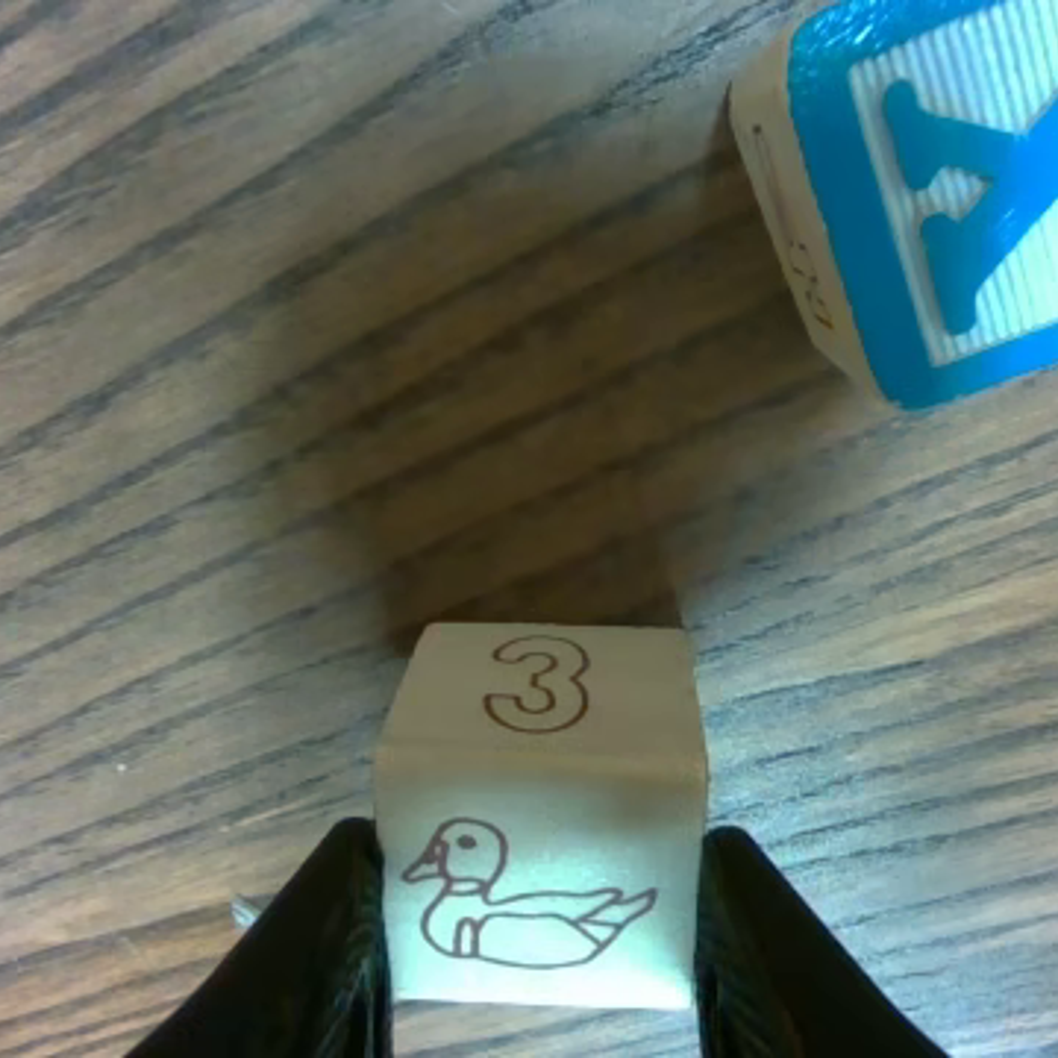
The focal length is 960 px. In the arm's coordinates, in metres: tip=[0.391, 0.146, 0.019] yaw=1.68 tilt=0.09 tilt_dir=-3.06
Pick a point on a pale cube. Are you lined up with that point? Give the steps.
Pale cube: pixel (536, 794)
Spot straight below the gripper: (571, 874)
Offset right in the picture ≈ -0.004 m
Offset up in the picture ≈ 0.013 m
Picture right, in the arm's axes = (cos(yaw), sin(yaw)) = (cos(1.68), sin(1.68)) = (-0.109, 0.994)
Picture up, in the arm's axes = (-sin(yaw), cos(yaw)) = (-0.994, -0.109)
Move = offset right × picture right + offset up × picture up = -0.004 × (-0.109, 0.994) + 0.013 × (-0.994, -0.109) = (-0.012, -0.005) m
New position = tip + move = (0.391, 0.146) + (-0.012, -0.005) = (0.379, 0.141) m
Length of the move = √((-0.012)² + (-0.005)²) = 0.013 m
Lined up (within 0.02 m)? 0.013 < 0.02, so yes
